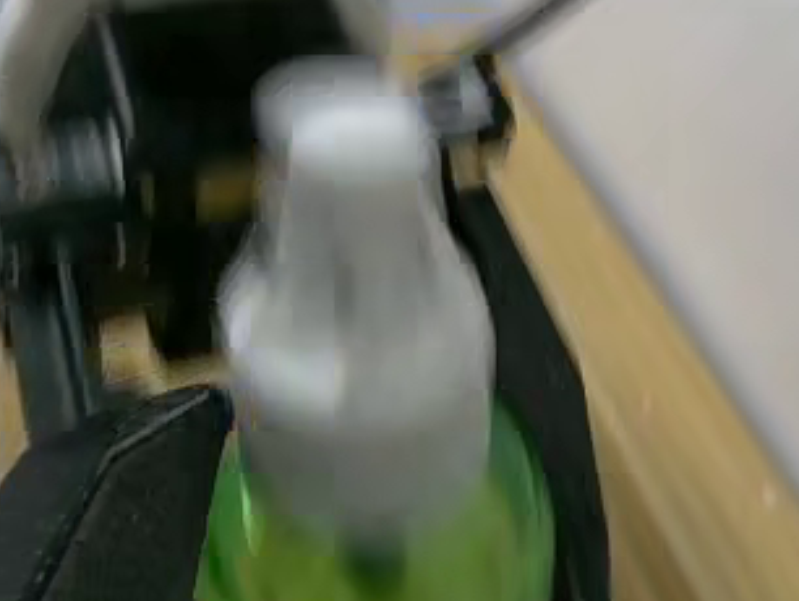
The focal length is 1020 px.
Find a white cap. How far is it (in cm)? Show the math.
Location: (359, 343)
Endpoints: (222, 328), (477, 288)
Span in the image = √((477 − 222)² + (328 − 288)²) = 258 px
Physical span ≈ 2.7 cm
Distance from the camera = focal length × physical span ÷ span in the image = 1020 × 2.7 ÷ 258 = 10.7 cm
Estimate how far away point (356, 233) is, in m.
0.095
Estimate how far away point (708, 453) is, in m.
0.394
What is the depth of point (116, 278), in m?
0.146
